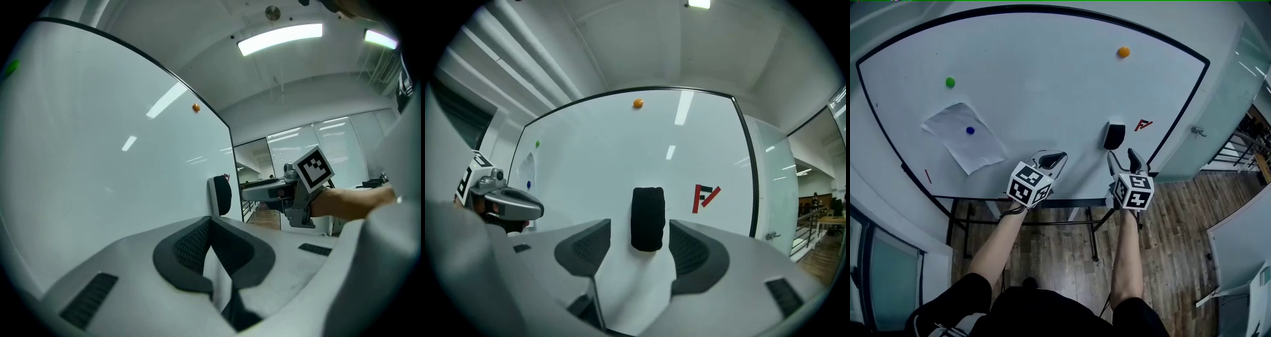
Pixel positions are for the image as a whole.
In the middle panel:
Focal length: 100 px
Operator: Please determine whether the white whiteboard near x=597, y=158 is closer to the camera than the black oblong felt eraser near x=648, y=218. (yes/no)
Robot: No.
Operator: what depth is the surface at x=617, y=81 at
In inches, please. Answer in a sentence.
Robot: The camera sees the surface at x=617, y=81 at a depth of 62.7 inches.
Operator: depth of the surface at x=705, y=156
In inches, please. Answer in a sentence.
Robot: The distance from the camera to the surface at x=705, y=156 is 7.6 inches.
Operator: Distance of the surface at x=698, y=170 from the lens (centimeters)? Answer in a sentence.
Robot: The surface at x=698, y=170 appears at a camera distance of 18.9 centimeters.
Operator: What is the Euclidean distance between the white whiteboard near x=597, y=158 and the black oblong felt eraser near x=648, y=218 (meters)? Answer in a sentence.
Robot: Measured point to point, the white whiteboard near x=597, y=158 and the black oblong felt eraser near x=648, y=218 are 0.187 meters apart.
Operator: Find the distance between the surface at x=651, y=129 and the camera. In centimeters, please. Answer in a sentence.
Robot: From the viewpoint of this photo, the surface at x=651, y=129 is 23.3 centimeters away.
